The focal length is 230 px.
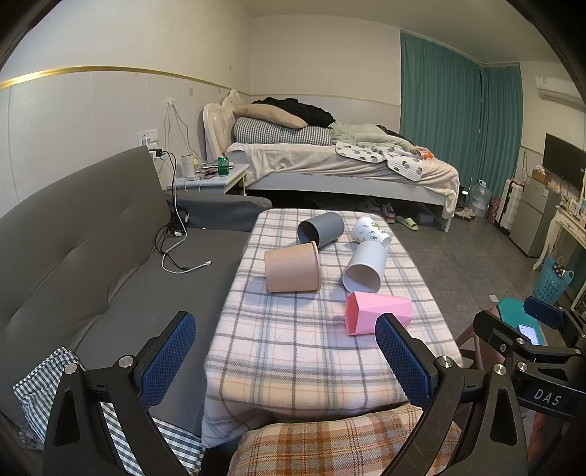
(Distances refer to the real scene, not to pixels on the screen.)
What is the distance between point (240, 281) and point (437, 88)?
3.79 metres

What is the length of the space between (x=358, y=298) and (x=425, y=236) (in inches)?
67.88

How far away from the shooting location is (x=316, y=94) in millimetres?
2469

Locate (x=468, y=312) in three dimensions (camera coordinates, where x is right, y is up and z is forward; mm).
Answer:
(1039, -349, 921)

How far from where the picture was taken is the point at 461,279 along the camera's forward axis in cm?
115.5

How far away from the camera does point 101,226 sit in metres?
0.59

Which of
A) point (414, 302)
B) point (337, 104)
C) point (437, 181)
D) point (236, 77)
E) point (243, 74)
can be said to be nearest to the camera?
point (414, 302)

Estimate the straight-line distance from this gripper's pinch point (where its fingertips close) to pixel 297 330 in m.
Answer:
0.22

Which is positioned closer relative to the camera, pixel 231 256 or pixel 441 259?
pixel 231 256

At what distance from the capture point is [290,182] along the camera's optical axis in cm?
166.6

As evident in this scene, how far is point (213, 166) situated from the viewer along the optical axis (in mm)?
1398

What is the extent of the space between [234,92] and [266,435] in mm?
2563

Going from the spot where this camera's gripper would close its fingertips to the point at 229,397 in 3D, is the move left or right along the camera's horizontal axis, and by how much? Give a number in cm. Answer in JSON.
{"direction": "left", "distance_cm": 7.0}

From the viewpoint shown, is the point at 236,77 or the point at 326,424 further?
the point at 236,77

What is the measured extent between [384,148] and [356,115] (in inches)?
53.61

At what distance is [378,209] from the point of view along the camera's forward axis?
185.5 centimetres

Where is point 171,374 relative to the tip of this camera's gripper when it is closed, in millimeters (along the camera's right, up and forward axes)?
(-48, -18, -54)

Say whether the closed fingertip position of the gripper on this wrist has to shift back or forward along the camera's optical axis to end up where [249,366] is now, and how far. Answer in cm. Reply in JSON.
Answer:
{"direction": "forward", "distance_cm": 14.4}

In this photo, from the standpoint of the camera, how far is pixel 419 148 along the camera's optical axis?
5.379ft

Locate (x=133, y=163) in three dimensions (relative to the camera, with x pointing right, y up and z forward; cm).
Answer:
(-64.4, 37.1, 74.7)

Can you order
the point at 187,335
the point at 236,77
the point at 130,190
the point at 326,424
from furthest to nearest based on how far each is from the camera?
the point at 236,77 → the point at 130,190 → the point at 326,424 → the point at 187,335

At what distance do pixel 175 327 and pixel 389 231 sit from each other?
629 mm

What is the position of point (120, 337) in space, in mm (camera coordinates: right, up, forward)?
(-485, -256, 498)

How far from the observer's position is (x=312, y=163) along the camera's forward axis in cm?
159.6

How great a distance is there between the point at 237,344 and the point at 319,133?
179.2cm

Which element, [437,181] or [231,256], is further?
[437,181]

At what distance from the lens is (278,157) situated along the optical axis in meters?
1.60
